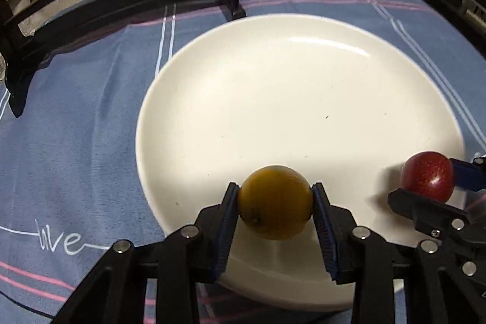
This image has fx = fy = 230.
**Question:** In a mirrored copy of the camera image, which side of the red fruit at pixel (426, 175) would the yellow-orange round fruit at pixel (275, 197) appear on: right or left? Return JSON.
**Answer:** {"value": "right"}

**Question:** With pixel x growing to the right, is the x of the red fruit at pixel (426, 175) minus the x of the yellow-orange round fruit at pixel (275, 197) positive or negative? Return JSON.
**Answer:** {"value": "positive"}

